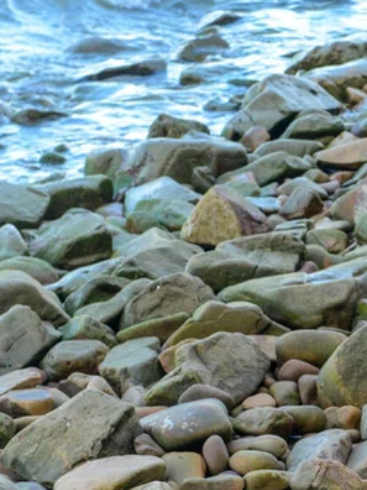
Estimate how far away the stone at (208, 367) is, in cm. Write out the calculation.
Endpoints: (153, 384), (263, 381)
True size ~ 31.8 cm
Size in the image = sqrt((263 - 153)**2 + (384 - 381)**2) = 110 px
Focal length ~ 1200 px
Depth = focal length * true size / size in the image = 1200 * 31.8 / 110 = 346.9 cm
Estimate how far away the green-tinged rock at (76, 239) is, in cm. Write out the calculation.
Endpoints: (30, 252), (112, 230)
True size ~ 36.8 cm
Size in the image = sqrt((112 - 30)**2 + (252 - 230)**2) = 85 px
Depth = focal length * true size / size in the image = 1200 * 36.8 / 85 = 519.5 cm
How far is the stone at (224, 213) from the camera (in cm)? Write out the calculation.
Endpoints: (182, 227), (269, 227)
True size ~ 35.5 cm
Size in the image = 269 - 182 = 87 px
Depth = focal length * true size / size in the image = 1200 * 35.5 / 87 = 489.7 cm
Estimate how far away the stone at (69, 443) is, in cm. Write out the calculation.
Endpoints: (2, 464), (134, 410)
True size ~ 37.2 cm
Size in the image = sqrt((134 - 2)**2 + (464 - 410)**2) = 143 px
Depth = focal length * true size / size in the image = 1200 * 37.2 / 143 = 312.2 cm
